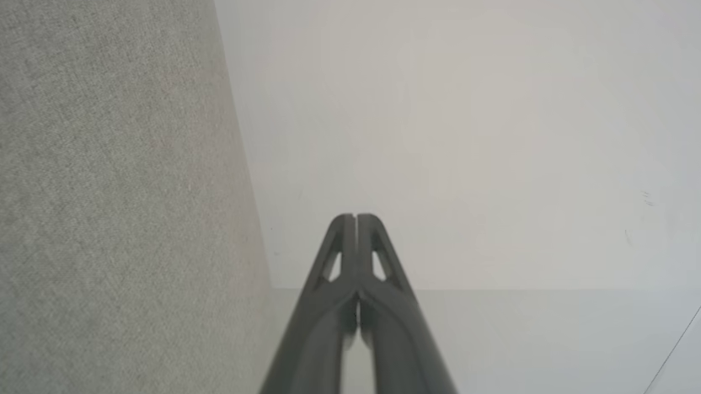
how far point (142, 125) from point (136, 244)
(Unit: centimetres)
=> 6.6cm
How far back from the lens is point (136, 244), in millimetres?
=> 226mm
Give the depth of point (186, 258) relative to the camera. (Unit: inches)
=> 11.2in
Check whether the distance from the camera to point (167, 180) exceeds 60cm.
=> no
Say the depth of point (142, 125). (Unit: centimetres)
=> 22.6cm
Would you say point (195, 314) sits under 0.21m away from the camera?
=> no
